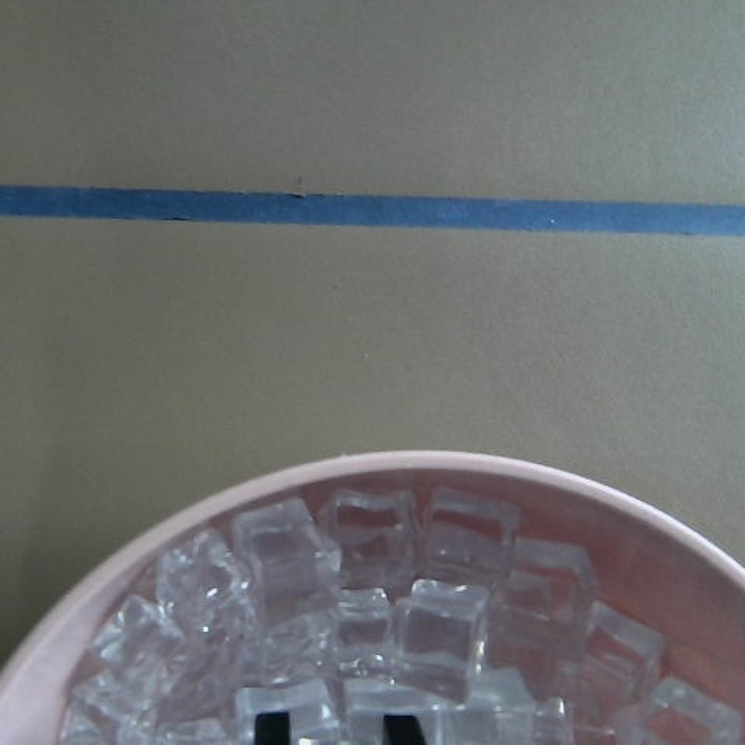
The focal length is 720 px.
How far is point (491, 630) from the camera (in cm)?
19.1
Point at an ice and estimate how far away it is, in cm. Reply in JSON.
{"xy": [444, 616], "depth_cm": 18.5}
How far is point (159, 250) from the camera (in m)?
0.240
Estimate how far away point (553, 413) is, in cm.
24.2
